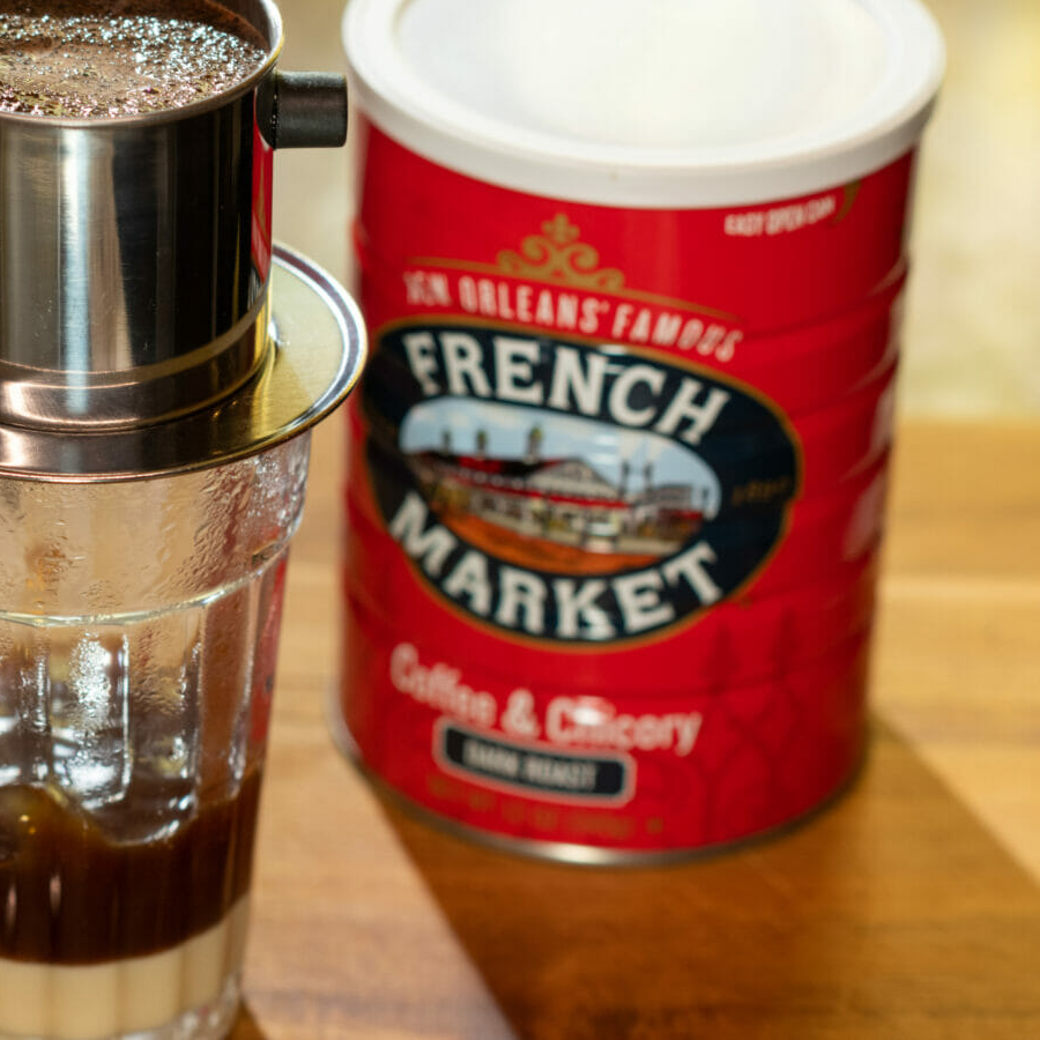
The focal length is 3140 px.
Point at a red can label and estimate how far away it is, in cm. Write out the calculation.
Pixel: (615, 502)
Edge pixels: (587, 846), (638, 213)
Span in pixels = sqrt((638 - 587)**2 + (846 - 213)**2) = 635 px
Actual span ~ 11.4 cm
Depth = focal length * actual span / span in pixels = 3140 * 11.4 / 635 = 56.4 cm
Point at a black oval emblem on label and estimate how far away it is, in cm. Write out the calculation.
Pixel: (573, 480)
Edge pixels: (370, 431), (784, 532)
Span in pixels = sqrt((784 - 370)**2 + (532 - 431)**2) = 426 px
Actual span ~ 7.6 cm
Depth = focal length * actual span / span in pixels = 3140 * 7.6 / 426 = 56.0 cm
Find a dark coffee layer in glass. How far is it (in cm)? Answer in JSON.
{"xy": [66, 874], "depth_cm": 53.3}
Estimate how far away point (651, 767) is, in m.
0.588
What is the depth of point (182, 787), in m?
0.534
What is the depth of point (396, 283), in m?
0.560
